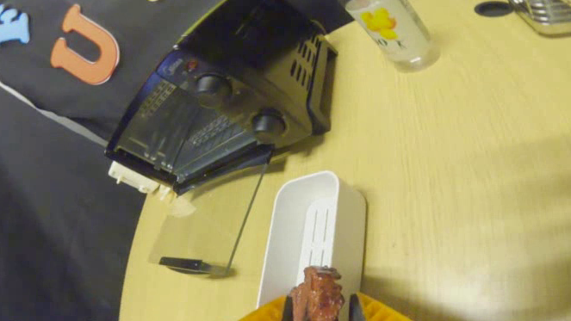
Input: Is the white tray at (312,232) out past 100 millimetres from the camera? (Y/N)
Output: Y.
Input: For the log: distance between the oven at (229,100) and the spot at pixel (93,91)?
Output: 914 millimetres.
Input: Depth of the oven at (229,100) from the viewer?
Output: 256 millimetres.
Input: How far off is the spot at pixel (473,35) from whoever took this picture?
Output: 257 millimetres.
Input: Measure the straight-line distance from the white tray at (312,232) to the spot at pixel (164,188).
Output: 624 millimetres.
